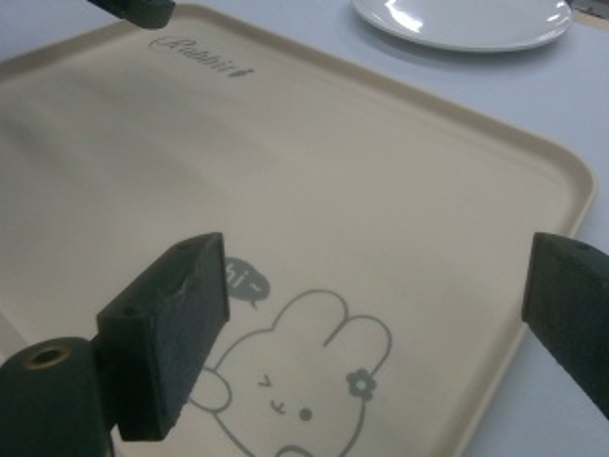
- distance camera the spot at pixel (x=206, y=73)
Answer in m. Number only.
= 0.311
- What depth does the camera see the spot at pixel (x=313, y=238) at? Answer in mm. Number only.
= 206
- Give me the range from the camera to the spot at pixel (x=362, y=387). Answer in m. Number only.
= 0.156
